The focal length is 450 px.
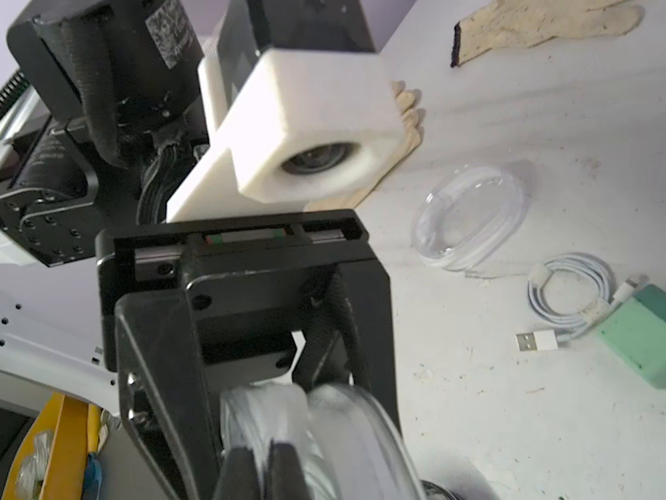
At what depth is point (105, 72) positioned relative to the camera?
0.158 m

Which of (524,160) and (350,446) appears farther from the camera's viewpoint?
(524,160)

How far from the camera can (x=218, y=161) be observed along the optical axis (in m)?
0.120

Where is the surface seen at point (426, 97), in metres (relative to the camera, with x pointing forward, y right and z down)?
(0.606, 0.117, -0.187)

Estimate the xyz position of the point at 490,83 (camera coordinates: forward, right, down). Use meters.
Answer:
(0.539, 0.174, -0.179)

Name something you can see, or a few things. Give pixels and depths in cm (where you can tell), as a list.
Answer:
- mint-green adapter (660, 335): 31.5 cm
- empty clear case (467, 216)
- coiled white cable (573, 295)

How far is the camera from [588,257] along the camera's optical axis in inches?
15.31

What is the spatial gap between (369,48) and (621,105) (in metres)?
0.405

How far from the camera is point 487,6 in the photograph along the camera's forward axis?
582mm

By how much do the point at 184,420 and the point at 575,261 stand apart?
356mm

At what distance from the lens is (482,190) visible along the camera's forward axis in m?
0.469

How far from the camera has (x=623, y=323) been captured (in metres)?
0.331

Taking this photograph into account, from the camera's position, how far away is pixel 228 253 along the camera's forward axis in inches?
5.99

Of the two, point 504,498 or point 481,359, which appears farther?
point 481,359

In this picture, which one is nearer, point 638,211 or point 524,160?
point 638,211

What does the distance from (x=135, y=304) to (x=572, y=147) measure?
1.387 feet

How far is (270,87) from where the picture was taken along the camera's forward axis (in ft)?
0.292

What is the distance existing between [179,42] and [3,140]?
0.503 feet
